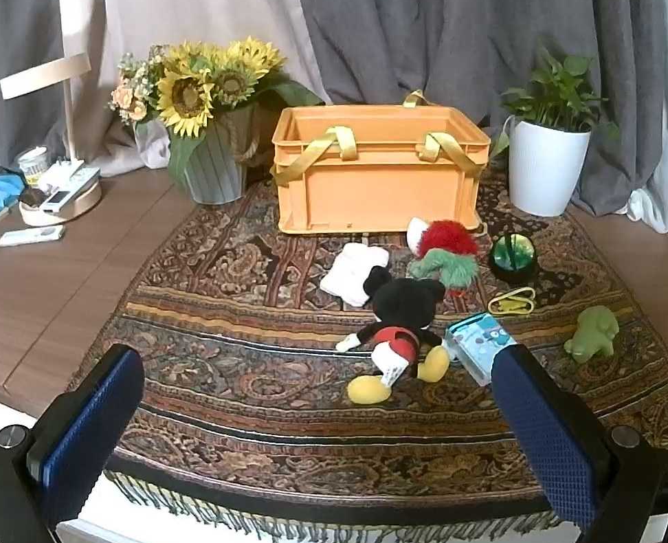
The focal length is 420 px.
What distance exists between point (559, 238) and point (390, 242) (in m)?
0.269

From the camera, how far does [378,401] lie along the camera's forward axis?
36.8 centimetres

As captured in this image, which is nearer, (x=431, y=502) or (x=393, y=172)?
(x=431, y=502)

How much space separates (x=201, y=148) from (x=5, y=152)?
0.590 m

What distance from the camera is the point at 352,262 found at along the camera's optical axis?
1.589 ft

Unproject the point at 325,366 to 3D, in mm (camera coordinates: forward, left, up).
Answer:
(411, 8, -94)

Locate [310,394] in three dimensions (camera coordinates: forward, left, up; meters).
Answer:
(0.384, 0.021, -0.115)

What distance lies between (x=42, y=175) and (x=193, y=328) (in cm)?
56.4

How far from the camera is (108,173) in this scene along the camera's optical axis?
826mm

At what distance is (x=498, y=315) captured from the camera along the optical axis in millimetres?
462

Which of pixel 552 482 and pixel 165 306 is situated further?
pixel 165 306

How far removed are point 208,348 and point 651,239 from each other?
2.340 ft

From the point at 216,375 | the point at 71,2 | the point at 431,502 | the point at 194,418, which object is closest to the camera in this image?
the point at 431,502

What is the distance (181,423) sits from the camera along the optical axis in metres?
0.351

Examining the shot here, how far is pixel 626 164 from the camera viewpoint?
576 mm

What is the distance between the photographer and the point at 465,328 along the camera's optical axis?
410 mm

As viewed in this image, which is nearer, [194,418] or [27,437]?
[27,437]

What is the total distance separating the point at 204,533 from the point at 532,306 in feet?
1.581

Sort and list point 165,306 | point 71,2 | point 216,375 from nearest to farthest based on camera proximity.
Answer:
point 216,375 < point 165,306 < point 71,2

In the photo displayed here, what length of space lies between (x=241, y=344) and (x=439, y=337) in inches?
7.97

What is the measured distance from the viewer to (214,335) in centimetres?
44.4

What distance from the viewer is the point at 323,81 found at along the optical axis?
78.9cm

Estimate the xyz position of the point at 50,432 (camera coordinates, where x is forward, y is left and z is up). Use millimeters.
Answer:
(67, 56, -34)
